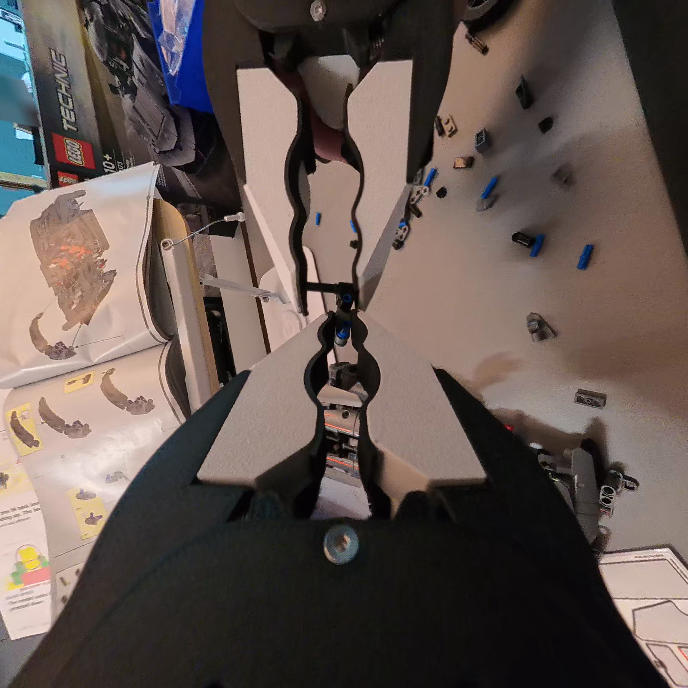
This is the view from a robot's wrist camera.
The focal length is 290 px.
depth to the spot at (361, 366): 110 mm
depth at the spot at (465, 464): 66 mm
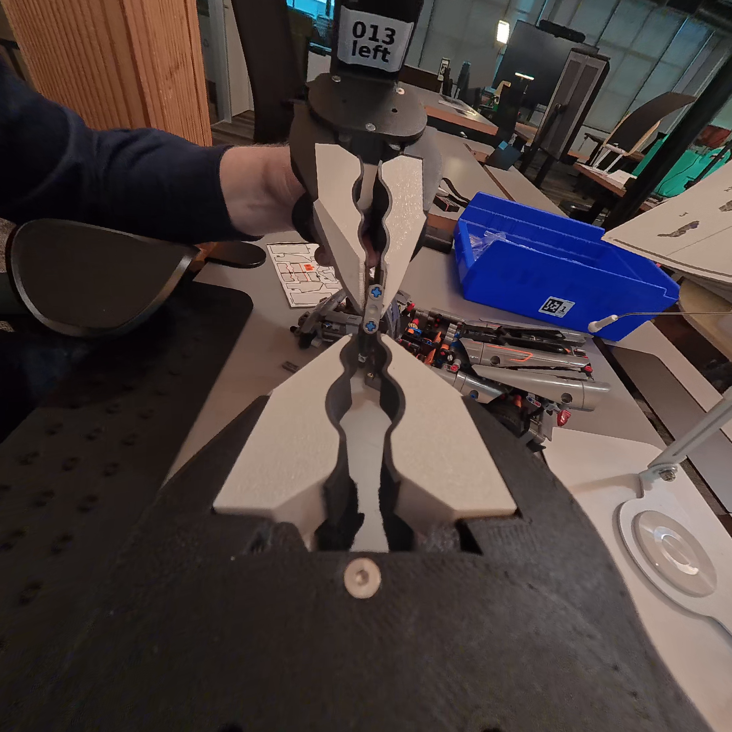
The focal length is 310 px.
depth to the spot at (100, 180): 257 mm
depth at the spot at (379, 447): 274 mm
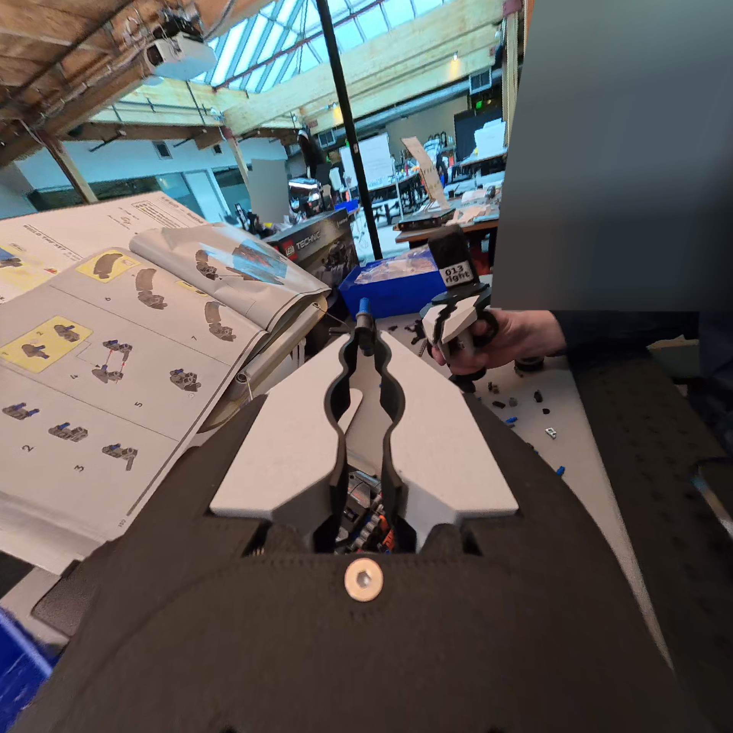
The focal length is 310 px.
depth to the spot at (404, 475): 70 mm
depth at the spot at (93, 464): 231 mm
